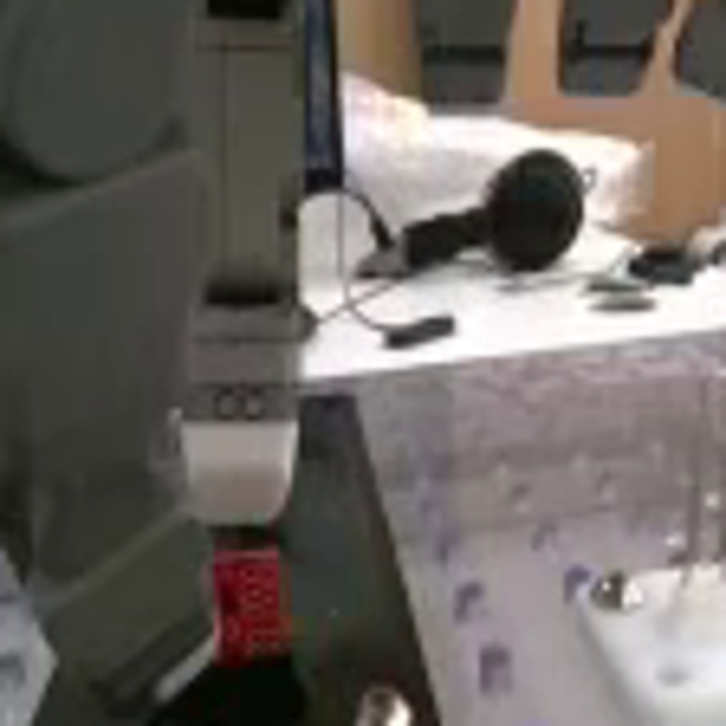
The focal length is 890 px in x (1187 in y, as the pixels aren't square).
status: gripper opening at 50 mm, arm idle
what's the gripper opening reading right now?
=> the gripper opening is at 50 mm.
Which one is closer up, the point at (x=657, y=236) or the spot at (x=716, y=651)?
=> The spot at (x=716, y=651)
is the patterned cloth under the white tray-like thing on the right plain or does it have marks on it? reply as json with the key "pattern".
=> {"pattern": "purple marks"}
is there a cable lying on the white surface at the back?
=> yes, there's a thin dark cable on the white surface.
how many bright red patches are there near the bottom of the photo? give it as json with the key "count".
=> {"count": 1}
